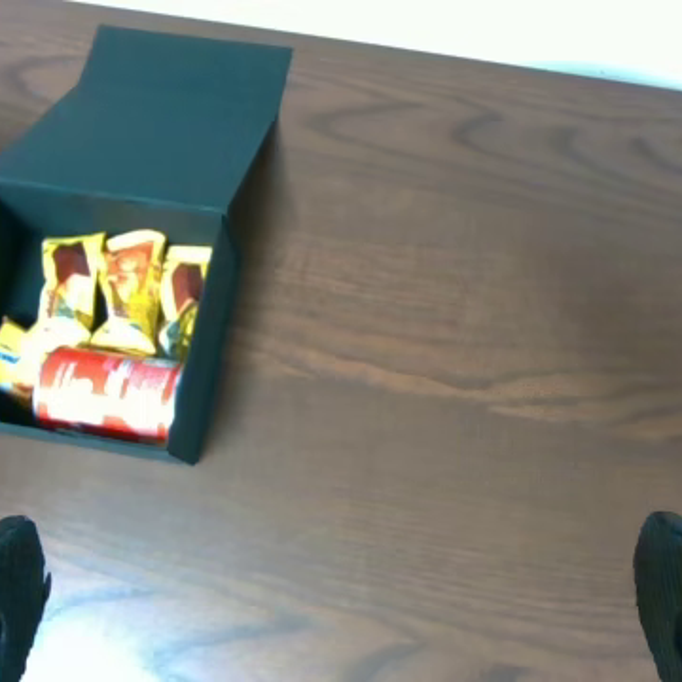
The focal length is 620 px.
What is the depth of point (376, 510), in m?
0.468
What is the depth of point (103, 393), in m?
0.431
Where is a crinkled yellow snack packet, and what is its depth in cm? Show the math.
Position in the image: (72, 254)
Edges: (45, 286), (93, 292)
Apparent span = √((93 - 45)² + (292 - 286)²) = 48 px
Actual span ≈ 4.0 cm
Distance from the camera = focal length · actual span / apparent span = 620 · 4.0 / 48 = 51.7 cm
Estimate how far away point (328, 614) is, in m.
0.445
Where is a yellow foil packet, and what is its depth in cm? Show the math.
Position in the image: (131, 275)
Edges: (101, 288), (158, 292)
Apparent span = √((158 - 101)² + (292 - 288)²) = 57 px
Actual span ≈ 4.4 cm
Distance from the camera = focal length · actual span / apparent span = 620 · 4.4 / 57 = 47.9 cm
